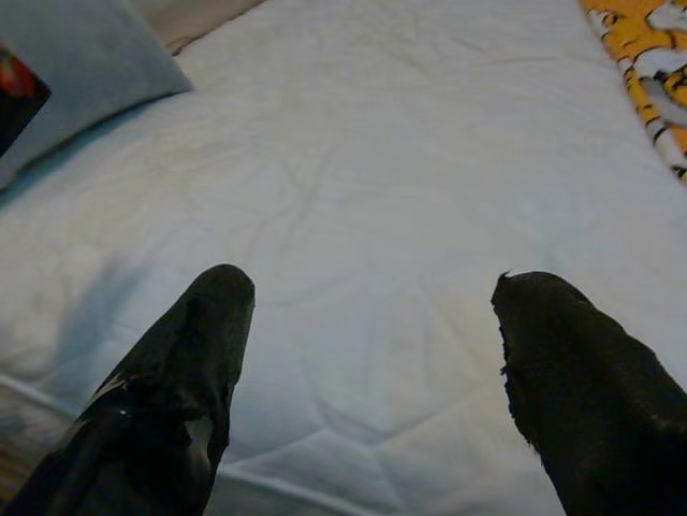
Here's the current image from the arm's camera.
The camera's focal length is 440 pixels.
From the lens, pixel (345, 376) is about 11.3 in away.
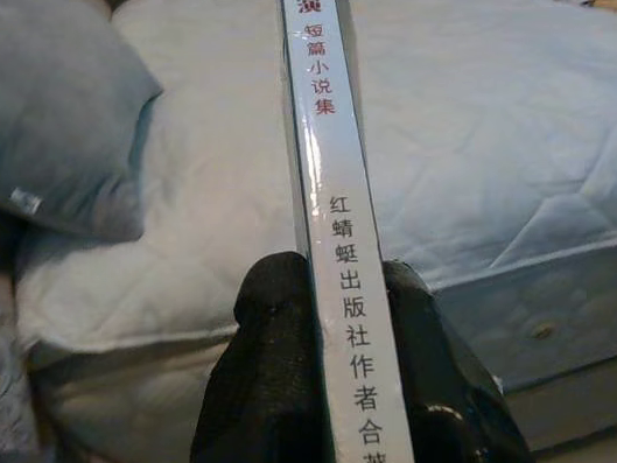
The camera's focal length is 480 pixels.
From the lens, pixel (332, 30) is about 3.5 in away.
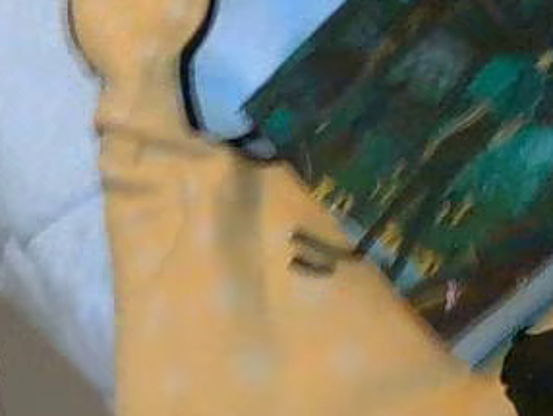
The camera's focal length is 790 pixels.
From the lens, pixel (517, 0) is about 9.3 in away.
